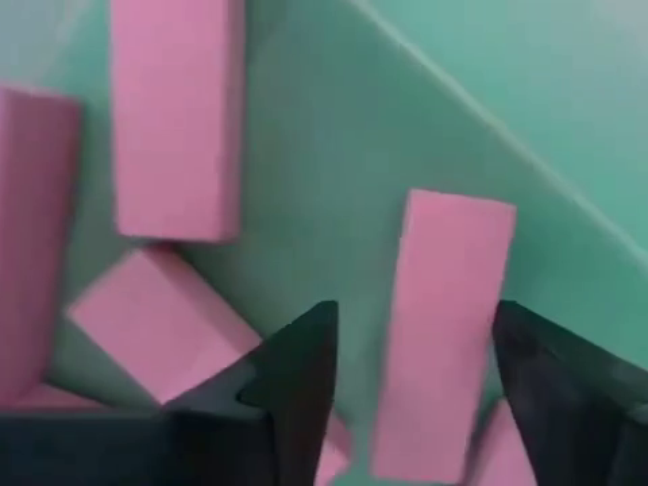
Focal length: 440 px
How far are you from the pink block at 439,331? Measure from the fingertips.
0.010 meters

